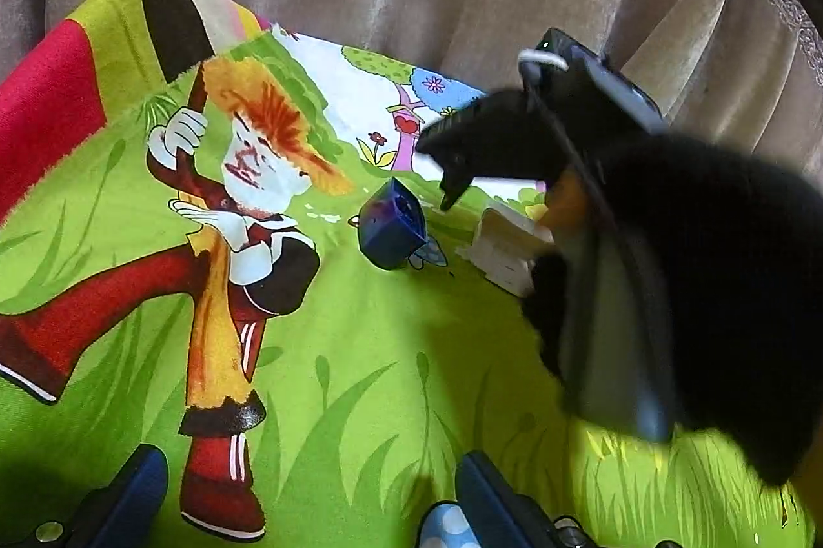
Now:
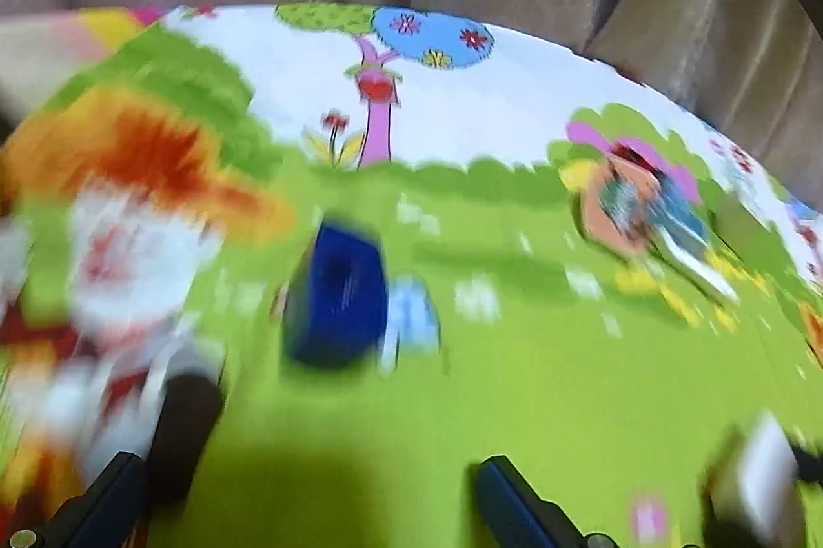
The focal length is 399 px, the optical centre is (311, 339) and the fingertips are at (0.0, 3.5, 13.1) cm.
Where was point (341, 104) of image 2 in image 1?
[382, 129]
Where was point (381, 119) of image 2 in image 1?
[408, 145]
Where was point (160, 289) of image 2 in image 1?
[272, 198]
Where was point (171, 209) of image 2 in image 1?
[279, 155]
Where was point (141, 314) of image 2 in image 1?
[260, 206]
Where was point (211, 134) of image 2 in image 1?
[304, 119]
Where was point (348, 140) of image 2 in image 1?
[385, 152]
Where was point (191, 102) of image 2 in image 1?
[293, 94]
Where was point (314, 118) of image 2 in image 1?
[363, 133]
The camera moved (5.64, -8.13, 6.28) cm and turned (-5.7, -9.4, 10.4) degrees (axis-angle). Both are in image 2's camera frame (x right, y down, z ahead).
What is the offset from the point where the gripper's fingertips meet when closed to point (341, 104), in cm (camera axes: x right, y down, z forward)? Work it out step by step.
Match in image 1: (382, 129)
Lens distortion: significant, but it mostly cancels in the depth
Without the rotation = (382, 129) rotated by (5.7, 9.4, -10.4) degrees = (411, 49)
Parallax in x = 411 − 341 = 70 px
Pixels from centre = 411 − 311 = 100 px
Depth = (focal length × move right − pixels from centre × move ahead) / parallax = (399 × 5.64 − 100 × 6.28) / 70 = (2250.36 − 628) / 70 = 1622.36 / 70 = 23.2 cm
Right of the camera ≈ 2.0 cm
Down from the camera ≈ -15.7 cm
Offset = (right, down, depth) − fingertips = (2.0, -15.7, 23.2) − (0.0, 3.5, 13.1) = (2.0, -19.2, 10.1) cm
Is that point where the fingertips would close? no
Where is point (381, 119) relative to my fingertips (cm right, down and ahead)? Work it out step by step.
Match in image 1: (408, 145)
Lens distortion: significant, but it mostly cancels in the depth
Without the rotation = (408, 145) rotated by (5.7, 9.4, -10.4) degrees = (443, 59)
Parallax in x = 443 − 381 = 62 px
Pixels from centre = 443 − 311 = 132 px
Depth = (focal length × move right − pixels from centre × move ahead) / parallax = (399 × 5.64 − 132 × 6.28) / 62 = (2250.36 − 828.96) / 62 = 1421.4 / 62 = 22.9 cm
Right of the camera ≈ 4.6 cm
Down from the camera ≈ -14.4 cm
Offset = (right, down, depth) − fingertips = (4.6, -14.4, 22.9) − (0.0, 3.5, 13.1) = (4.6, -17.9, 9.8) cm
Is that point where the fingertips would close? no
